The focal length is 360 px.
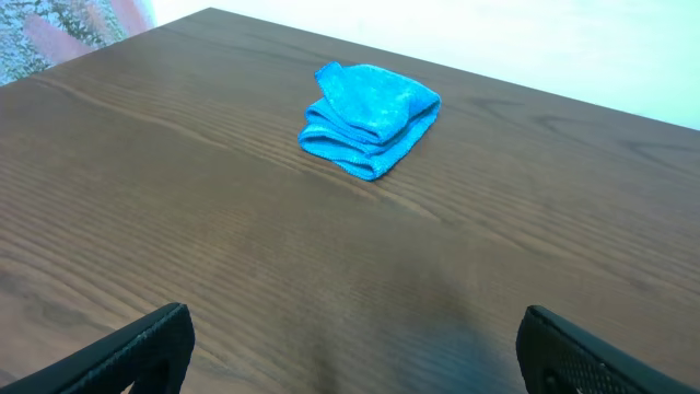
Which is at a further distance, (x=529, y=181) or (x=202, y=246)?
(x=529, y=181)

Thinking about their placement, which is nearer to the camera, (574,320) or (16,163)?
(574,320)

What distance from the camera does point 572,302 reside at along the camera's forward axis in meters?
0.274

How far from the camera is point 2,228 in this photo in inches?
10.79

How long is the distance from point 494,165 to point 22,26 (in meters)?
0.741

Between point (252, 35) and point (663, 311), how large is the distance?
63.9 centimetres

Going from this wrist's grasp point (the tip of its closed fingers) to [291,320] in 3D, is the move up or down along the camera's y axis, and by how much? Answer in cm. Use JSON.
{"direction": "down", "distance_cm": 5.0}

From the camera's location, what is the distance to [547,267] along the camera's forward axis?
0.972 feet

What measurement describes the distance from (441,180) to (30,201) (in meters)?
0.370

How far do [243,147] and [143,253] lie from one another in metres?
0.150

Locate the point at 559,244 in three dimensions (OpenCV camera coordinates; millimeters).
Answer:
(185, 42, 316)

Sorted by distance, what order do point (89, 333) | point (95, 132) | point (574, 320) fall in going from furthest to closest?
point (95, 132), point (574, 320), point (89, 333)

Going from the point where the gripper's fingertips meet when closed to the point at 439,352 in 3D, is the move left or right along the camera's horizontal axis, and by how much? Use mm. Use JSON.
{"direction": "right", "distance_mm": 59}

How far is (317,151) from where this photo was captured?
363mm

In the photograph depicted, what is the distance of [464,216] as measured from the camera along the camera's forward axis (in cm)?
33.1

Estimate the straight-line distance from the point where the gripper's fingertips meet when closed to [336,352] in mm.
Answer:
150

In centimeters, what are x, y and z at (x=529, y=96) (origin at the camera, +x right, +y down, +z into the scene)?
(26.5, -15.1, 52.8)

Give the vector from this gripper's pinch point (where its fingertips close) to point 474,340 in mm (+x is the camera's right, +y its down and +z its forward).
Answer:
(85, 65, 149)

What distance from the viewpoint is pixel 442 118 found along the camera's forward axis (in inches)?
17.96

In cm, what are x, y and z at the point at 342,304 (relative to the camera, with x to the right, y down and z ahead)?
(-0.7, 7.6, 25.4)

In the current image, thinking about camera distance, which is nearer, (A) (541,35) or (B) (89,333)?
(B) (89,333)

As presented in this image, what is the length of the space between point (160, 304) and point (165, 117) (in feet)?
0.799

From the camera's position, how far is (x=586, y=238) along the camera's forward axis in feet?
1.071

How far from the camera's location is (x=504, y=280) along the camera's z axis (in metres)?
0.283

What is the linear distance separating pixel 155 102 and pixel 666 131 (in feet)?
2.219

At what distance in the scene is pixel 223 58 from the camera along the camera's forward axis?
0.526 metres

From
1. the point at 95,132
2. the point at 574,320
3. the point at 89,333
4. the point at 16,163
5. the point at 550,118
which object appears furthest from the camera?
the point at 550,118
